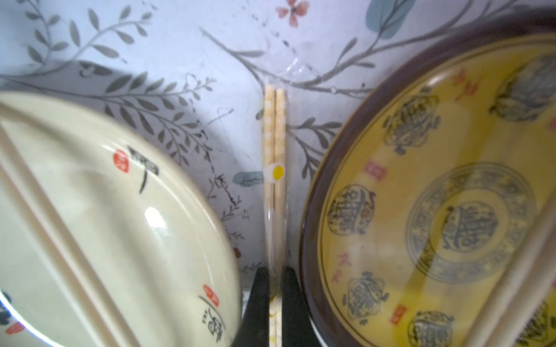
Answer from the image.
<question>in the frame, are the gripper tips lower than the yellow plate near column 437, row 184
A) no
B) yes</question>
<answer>B</answer>
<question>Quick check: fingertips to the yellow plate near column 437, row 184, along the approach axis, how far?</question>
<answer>0.9 centimetres</answer>
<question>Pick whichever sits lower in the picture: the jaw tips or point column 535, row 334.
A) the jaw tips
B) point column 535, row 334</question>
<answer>B</answer>
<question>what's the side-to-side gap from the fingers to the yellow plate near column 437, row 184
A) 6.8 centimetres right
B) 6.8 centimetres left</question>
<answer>A</answer>
